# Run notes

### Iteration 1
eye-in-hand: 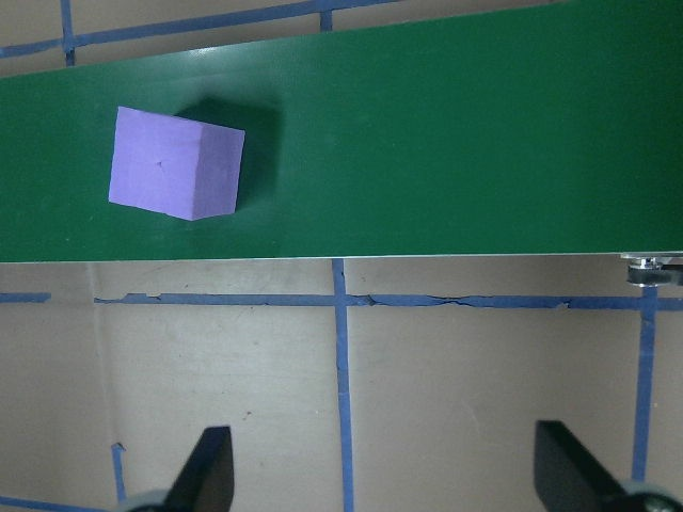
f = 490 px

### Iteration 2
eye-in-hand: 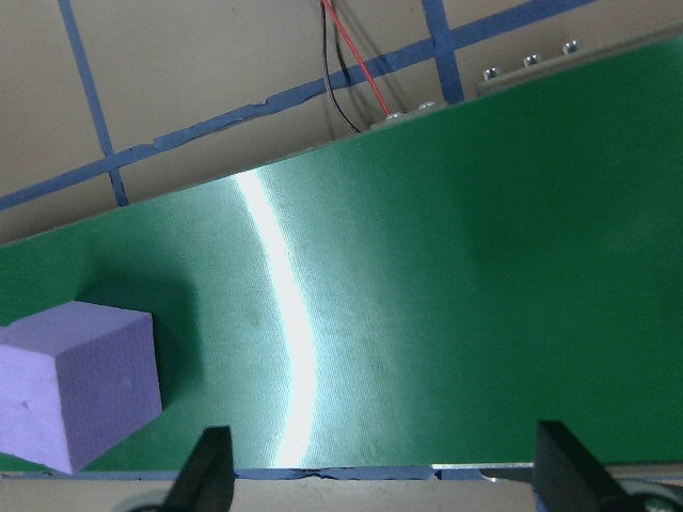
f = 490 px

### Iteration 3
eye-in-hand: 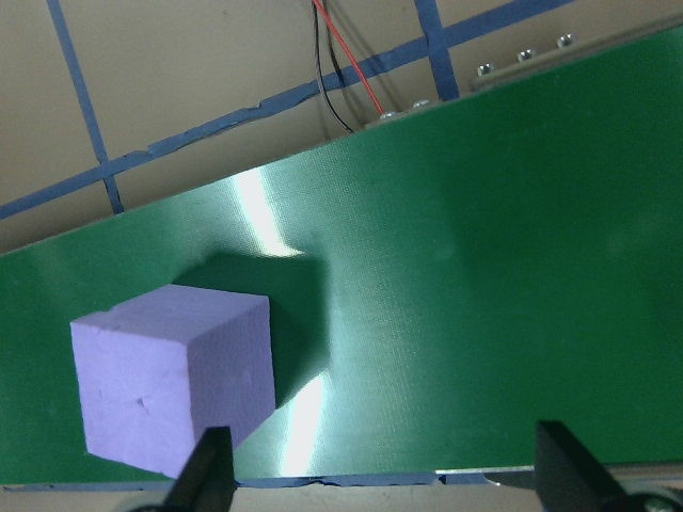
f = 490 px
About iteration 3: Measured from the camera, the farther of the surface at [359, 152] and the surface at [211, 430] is the surface at [359, 152].
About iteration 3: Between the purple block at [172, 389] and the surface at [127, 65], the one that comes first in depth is the purple block at [172, 389].
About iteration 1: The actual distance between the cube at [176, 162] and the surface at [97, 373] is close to 306 mm.
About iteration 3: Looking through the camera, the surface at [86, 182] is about 352 mm away.
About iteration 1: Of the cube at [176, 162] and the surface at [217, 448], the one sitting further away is the cube at [176, 162].
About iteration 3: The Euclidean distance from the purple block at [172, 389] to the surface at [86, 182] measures 227 mm.
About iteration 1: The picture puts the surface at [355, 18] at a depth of 386 mm.
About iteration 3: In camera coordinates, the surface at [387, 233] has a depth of 206 mm.
